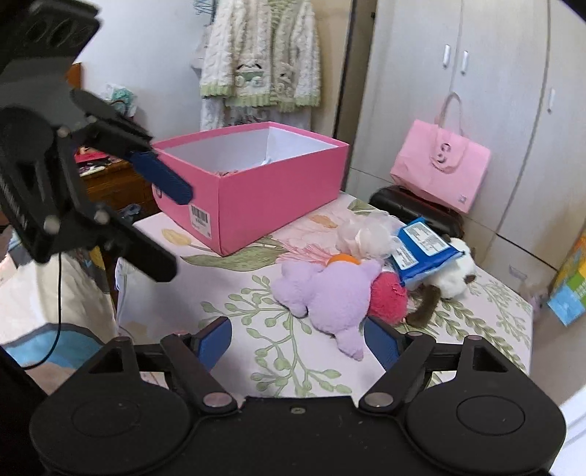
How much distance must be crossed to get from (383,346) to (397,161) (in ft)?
3.048

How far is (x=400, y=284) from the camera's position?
0.285 metres

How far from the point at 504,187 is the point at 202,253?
3.370 feet

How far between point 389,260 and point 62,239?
0.337 meters

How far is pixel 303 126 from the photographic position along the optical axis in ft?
4.166

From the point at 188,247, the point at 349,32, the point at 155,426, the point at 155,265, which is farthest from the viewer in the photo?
the point at 349,32

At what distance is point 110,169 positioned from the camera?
959 millimetres

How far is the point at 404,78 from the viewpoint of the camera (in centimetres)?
82.5

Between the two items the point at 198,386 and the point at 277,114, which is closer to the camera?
the point at 198,386

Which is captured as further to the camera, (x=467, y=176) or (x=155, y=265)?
(x=467, y=176)

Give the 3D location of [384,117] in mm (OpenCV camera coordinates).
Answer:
(352, -578, 959)

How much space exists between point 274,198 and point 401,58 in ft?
3.037

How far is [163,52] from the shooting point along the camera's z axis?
104.6cm

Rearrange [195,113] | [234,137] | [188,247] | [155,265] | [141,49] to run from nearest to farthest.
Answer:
[155,265], [188,247], [234,137], [141,49], [195,113]

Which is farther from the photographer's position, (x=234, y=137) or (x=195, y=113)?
(x=195, y=113)

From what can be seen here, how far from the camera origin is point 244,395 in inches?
8.06

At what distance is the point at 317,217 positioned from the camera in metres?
0.449

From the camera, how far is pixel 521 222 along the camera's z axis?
77.6 centimetres

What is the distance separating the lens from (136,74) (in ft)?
3.363

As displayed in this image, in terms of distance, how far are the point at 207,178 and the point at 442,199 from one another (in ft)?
2.639

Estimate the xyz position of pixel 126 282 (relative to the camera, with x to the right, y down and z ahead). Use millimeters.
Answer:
(-204, 27, 281)

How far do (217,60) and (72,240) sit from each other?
1060mm

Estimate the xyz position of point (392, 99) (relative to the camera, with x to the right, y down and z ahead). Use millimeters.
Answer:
(378, -638, 900)
